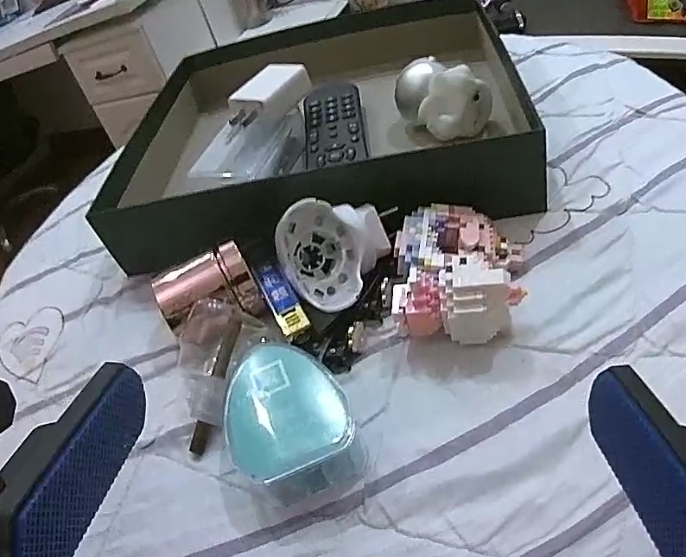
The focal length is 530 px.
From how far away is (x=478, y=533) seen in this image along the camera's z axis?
0.183 m

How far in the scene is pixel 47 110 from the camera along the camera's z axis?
2181 mm

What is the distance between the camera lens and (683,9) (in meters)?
0.948

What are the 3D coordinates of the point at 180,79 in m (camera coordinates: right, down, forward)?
(-0.152, -0.180, 0.452)

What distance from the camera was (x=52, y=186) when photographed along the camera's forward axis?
193.4 centimetres

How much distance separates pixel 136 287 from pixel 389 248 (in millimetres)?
173

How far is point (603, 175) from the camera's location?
293 millimetres

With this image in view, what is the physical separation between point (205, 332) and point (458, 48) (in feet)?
1.103

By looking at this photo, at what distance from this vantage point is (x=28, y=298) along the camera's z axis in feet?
1.171

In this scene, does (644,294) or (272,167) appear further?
(272,167)

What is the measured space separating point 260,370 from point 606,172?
0.231 m

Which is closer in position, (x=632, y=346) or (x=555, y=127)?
(x=632, y=346)

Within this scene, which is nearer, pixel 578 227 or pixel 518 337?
pixel 518 337

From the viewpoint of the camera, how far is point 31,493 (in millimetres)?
69

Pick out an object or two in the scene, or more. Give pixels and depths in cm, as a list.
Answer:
- pink-and-white brick model (460, 271): 22.4 cm
- teal egg-shaped case (288, 427): 21.2 cm
- black remote (336, 128): 37.1 cm
- white dome-shaped gadget (319, 251): 26.6 cm
- dark open box (339, 181): 28.0 cm
- silver-and-white figurine (447, 99): 32.6 cm

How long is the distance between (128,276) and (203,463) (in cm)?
16.3

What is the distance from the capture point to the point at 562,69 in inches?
14.87

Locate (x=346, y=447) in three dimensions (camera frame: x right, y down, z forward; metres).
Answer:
(0.001, 0.066, 0.202)
